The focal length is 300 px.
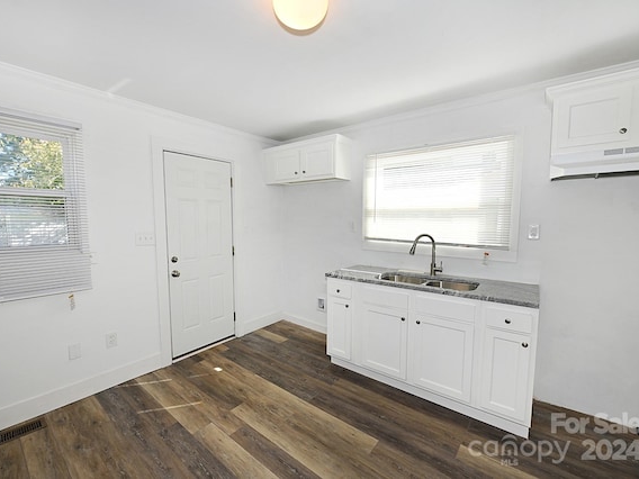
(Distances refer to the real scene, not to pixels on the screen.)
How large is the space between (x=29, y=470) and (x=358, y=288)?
8.04 ft

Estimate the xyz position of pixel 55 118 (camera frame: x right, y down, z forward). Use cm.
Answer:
(-194, -89, 211)

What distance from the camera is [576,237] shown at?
7.43 feet

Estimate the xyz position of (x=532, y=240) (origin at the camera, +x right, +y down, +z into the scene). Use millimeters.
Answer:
(1661, 5, 2415)

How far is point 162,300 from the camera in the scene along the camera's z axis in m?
2.81

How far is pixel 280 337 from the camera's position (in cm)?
354

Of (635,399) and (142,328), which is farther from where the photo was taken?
(142,328)

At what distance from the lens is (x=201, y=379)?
2.64m

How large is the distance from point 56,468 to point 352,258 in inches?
111

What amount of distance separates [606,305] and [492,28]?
2.00 m

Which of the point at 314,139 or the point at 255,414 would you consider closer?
the point at 255,414

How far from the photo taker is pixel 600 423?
219 cm

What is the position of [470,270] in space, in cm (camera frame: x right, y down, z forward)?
(132, 27, 269)

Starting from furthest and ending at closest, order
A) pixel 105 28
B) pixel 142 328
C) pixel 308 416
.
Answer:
pixel 142 328, pixel 308 416, pixel 105 28

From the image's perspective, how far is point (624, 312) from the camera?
2138mm

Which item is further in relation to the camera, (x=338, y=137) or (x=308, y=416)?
(x=338, y=137)

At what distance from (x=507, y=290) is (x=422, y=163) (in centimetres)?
133

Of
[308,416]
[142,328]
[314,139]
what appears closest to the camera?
[308,416]

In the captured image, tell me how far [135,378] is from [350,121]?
3.24 m

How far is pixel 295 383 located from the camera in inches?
103

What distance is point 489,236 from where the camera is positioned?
8.49 ft

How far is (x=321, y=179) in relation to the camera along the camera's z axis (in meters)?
3.27

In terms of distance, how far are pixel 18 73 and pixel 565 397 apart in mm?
4551
